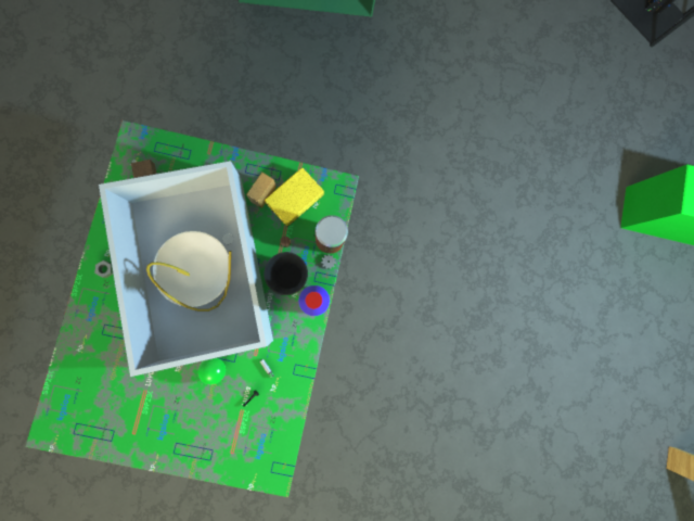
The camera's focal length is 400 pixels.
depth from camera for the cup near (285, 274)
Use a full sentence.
By my estimate, the cup near (285, 274) is 3.0 ft from the camera.

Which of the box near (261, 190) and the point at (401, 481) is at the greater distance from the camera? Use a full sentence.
Looking at the box near (261, 190) and the point at (401, 481), the one further back is the point at (401, 481).

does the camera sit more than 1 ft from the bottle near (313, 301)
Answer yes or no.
Yes

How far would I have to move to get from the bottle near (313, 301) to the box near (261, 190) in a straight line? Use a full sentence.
The vector from the bottle near (313, 301) to the box near (261, 190) has a length of 1.0 ft.

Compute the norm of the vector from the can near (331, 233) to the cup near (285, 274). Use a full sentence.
Going straight from the can near (331, 233) to the cup near (285, 274) covers 0.6 ft.

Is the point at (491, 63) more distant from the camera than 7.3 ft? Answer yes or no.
No

